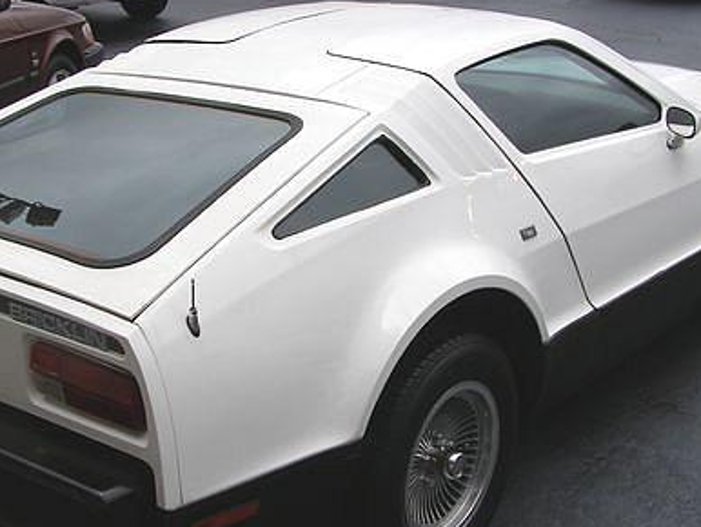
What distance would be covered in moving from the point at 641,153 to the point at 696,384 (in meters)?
1.01

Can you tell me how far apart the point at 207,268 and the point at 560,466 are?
1.76 m

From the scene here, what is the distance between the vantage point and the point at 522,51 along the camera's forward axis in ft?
13.5

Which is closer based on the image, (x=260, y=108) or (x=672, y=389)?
(x=260, y=108)

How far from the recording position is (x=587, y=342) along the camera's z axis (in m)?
3.92

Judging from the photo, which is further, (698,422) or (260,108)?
(698,422)

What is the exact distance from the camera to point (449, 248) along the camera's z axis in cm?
339

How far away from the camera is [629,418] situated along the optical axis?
448 cm

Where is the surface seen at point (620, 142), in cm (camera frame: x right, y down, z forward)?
(91, -41, 421)

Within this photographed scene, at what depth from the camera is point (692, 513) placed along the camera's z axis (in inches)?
151

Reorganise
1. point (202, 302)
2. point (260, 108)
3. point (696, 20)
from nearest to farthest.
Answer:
point (202, 302), point (260, 108), point (696, 20)

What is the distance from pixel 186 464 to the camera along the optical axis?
2711 mm

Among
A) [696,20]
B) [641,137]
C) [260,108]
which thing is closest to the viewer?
[260,108]

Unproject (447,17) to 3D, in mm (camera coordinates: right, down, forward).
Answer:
(342, -866, 4359)

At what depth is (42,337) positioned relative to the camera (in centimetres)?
283

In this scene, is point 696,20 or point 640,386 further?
point 696,20

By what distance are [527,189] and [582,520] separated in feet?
3.34

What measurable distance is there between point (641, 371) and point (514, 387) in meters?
1.46

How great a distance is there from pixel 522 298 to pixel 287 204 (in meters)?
0.85

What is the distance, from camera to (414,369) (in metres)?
3.20

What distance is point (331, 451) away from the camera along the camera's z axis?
2969 millimetres

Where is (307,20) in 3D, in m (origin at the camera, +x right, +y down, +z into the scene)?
(-0.15, -0.84, 4.30)

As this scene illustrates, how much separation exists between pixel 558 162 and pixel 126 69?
1.41m
